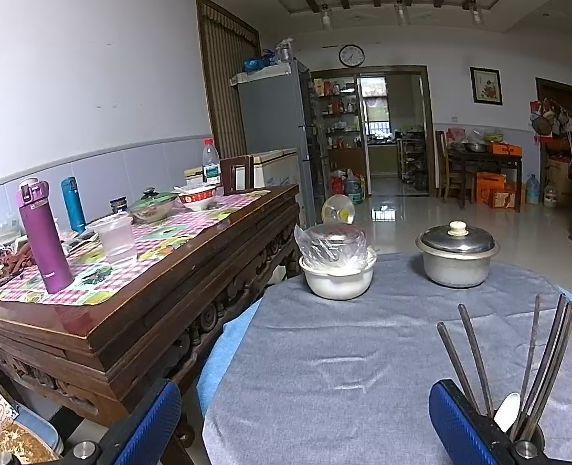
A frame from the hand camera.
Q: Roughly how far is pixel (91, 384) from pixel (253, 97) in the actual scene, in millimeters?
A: 3161 mm
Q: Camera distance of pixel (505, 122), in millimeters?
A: 3881 mm
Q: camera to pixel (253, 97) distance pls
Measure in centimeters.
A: 309.3 cm
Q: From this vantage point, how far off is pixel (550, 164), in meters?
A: 3.647 m
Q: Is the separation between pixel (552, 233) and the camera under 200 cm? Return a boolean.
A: false
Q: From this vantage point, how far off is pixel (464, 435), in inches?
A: 2.8 in
